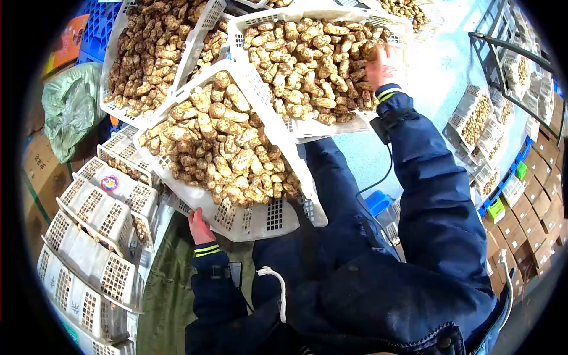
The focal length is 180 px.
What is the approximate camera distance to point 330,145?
0.820 m

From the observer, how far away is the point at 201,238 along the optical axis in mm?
396

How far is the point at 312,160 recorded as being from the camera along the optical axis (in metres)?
0.792

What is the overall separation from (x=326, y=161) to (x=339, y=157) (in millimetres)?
67

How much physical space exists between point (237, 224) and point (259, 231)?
0.097 m

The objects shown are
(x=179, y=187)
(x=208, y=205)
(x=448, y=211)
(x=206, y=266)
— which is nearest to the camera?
(x=448, y=211)

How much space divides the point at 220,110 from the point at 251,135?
0.270ft

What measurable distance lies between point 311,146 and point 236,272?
65.1 centimetres

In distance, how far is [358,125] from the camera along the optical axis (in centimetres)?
49.4

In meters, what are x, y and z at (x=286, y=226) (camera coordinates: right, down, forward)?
(-0.033, 0.151, 0.543)

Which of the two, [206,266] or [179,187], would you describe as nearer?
[206,266]

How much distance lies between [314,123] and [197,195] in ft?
1.338

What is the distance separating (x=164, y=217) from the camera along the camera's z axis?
1140mm

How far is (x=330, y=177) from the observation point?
667 mm

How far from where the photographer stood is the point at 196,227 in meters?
0.412

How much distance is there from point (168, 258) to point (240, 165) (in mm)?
1118

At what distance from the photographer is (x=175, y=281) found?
911 millimetres

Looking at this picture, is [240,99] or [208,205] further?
[208,205]

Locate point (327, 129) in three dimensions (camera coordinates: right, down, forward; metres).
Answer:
(0.085, -0.135, 0.499)

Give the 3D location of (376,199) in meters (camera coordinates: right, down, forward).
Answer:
(0.660, 0.179, 1.409)

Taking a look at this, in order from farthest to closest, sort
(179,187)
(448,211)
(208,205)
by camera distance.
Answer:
(208,205) > (179,187) > (448,211)

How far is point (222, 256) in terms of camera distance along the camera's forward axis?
0.396m
